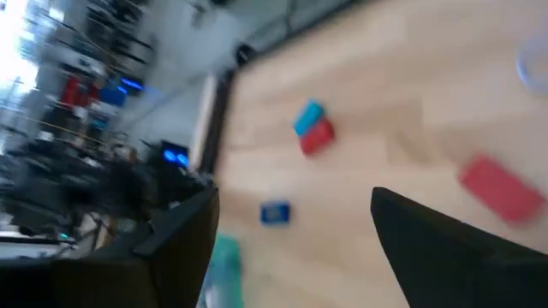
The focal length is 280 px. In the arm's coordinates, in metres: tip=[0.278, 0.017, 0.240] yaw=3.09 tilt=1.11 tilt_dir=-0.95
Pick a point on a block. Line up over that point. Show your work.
Block: at (512, 199)
Going straight down, the gripper lands at: (500, 242)
Error right in the picture ≈ 0.021 m
Error up in the picture ≈ 0.033 m
Picture right, in the arm's axes = (cos(yaw), sin(yaw)) = (cos(3.09), sin(3.09)) = (-0.999, 0.052)
Picture up, in the arm's axes = (-sin(yaw), cos(yaw)) = (-0.052, -0.999)
Move = error right × picture right + error up × picture up = 0.021 × (-0.999, 0.052) + 0.033 × (-0.052, -0.999) = (-0.023, -0.032) m
Goal = tip + move = (0.278, 0.017) + (-0.023, -0.032) = (0.255, -0.015) m
Distance to move = √((-0.023)² + (-0.032)²) = 0.039 m
Already lined up (within 0.02 m)? 0.039 ≥ 0.02, so no
